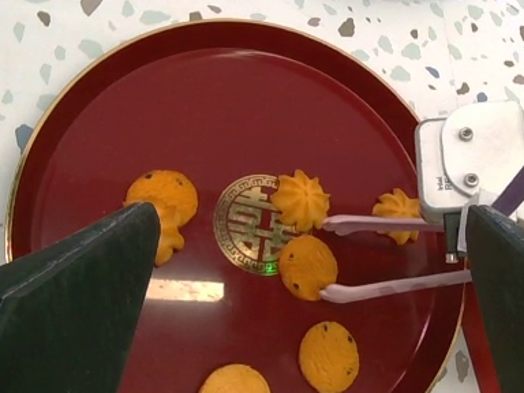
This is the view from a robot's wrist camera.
The dark red plate at x=98, y=112: which way does the round cookie have to move to get there, right or left?
=> Left
width of the round cookie less than 2 centimetres?
=> No
Which way in the image, up or down, should the robot move the round cookie to put it at the dark red plate at x=98, y=112?
=> Up
